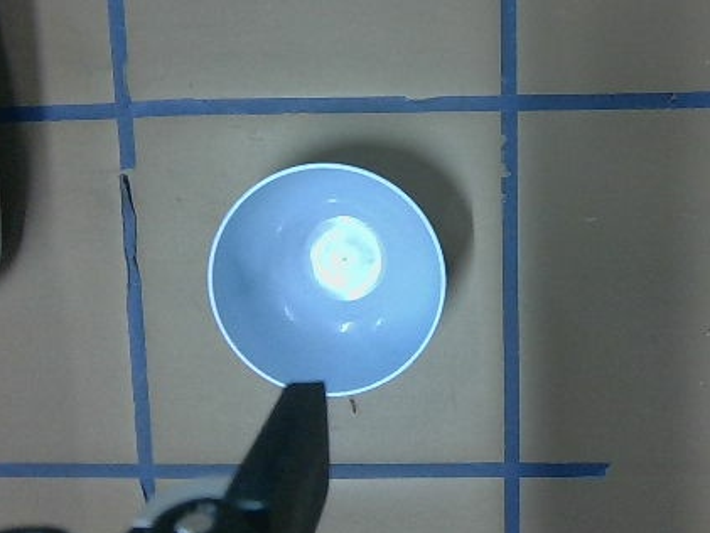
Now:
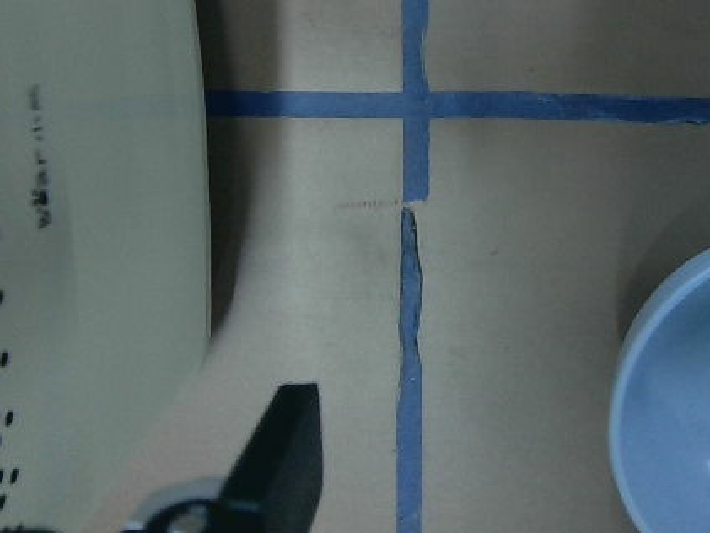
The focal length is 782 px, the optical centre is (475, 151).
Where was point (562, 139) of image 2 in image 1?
[213, 126]
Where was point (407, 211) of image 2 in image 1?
[123, 176]
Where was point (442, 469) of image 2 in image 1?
[159, 345]
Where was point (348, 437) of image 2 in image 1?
[97, 325]
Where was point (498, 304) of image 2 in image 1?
[184, 232]
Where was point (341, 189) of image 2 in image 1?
[82, 163]
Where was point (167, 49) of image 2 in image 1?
out of view
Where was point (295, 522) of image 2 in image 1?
on the gripper
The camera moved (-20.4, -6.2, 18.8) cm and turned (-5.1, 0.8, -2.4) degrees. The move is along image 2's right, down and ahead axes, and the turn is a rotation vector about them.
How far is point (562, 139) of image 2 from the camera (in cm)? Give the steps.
In image 1: (213, 126)
Lens distortion: small
With the camera's turn undone = (213, 126) rotated by (5.1, -0.8, 2.4) degrees = (202, 44)
Parallax in x = 202 - 562 = -360 px
Pixels from centre = 202 - 475 = -273 px
Depth = (focal length * move right - pixels from centre * move ahead) / parallax = (782 * (-20.4) - (-273) * 18.8) / (-360) = (-15952.8 - (-5132.4)) / (-360) = -10820.4 / (-360) = 30.1 cm
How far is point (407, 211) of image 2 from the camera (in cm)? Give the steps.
In image 1: (123, 176)
Lens distortion: small
With the camera's turn undone = (123, 176) rotated by (5.1, -0.8, 2.4) degrees = (110, 91)
Parallax in x = 110 - 407 = -297 px
Pixels from centre = 110 - 475 = -365 px
Depth = (focal length * move right - pixels from centre * move ahead) / parallax = (782 * (-20.4) - (-365) * 18.8) / (-297) = (-15952.8 - (-6862)) / (-297) = -9090.8 / (-297) = 30.6 cm
